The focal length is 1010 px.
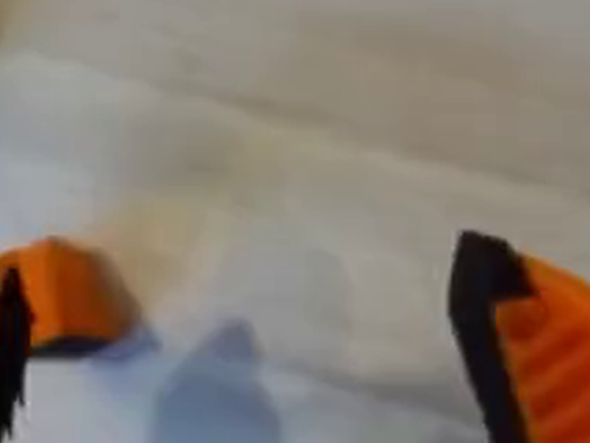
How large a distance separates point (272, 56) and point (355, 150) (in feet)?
0.164

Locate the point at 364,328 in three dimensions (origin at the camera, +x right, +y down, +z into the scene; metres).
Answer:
(0.025, 0.039, 0.374)

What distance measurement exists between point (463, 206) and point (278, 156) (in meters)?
0.072

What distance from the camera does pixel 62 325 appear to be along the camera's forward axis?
0.332m

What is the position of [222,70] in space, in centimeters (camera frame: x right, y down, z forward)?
(-2.9, -5.9, 39.8)

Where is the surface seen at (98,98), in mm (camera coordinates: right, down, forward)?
(-78, -48, 397)

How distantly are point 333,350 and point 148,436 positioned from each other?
2.96 inches

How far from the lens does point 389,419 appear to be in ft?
1.204

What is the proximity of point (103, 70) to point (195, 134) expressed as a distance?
0.046m

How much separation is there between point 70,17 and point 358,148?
12.7cm

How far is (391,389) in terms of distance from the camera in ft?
1.212

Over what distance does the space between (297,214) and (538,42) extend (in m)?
0.113

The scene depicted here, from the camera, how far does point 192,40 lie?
0.402m

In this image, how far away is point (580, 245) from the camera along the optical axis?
37.9 cm

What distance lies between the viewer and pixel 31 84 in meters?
0.399

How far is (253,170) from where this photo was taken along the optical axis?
38.9cm

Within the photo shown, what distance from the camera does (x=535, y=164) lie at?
38.6 centimetres

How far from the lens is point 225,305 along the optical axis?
0.377 meters
